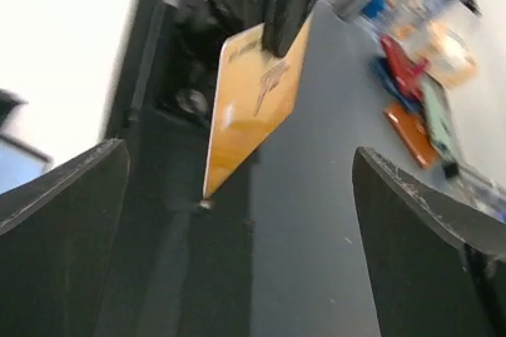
Give the distance from the end effector fingertips to the gold credit card at pixel column 258, row 83. Measure in metres.
0.034
